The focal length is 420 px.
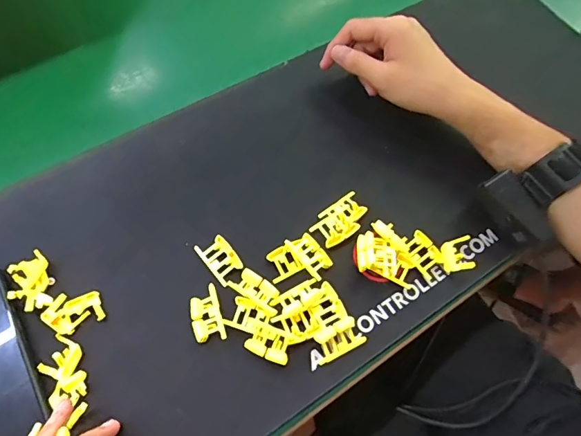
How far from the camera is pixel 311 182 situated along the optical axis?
1.394ft

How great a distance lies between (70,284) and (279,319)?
17.8 centimetres

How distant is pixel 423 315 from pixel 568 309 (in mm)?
1026

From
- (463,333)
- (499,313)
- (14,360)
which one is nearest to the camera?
(14,360)

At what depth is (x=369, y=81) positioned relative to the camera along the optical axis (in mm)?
423

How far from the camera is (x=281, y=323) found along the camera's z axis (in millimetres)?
346

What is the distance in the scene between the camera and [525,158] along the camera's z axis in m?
0.405

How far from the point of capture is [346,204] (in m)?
0.401

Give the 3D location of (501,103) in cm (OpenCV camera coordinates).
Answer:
(19.3, -10.5, 39.8)

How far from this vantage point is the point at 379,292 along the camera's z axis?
1.238ft

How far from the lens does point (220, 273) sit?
35.8 cm

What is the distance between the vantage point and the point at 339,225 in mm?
387

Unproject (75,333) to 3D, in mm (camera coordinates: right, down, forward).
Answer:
(-173, 93, 326)

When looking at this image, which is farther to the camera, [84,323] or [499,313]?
[499,313]

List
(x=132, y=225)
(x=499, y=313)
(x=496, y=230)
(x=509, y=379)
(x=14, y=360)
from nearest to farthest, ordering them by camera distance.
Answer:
1. (x=14, y=360)
2. (x=132, y=225)
3. (x=496, y=230)
4. (x=509, y=379)
5. (x=499, y=313)

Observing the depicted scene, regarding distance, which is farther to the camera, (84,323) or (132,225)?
(132,225)

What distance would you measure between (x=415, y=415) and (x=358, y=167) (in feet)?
0.878

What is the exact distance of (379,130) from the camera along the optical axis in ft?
1.434

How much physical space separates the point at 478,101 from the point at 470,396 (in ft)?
0.984

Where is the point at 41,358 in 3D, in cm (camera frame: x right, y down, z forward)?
(-19.3, 10.9, 31.3)

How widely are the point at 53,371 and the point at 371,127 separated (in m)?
0.361

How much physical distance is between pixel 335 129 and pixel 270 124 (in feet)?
0.221

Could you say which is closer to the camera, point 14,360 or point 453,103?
point 14,360
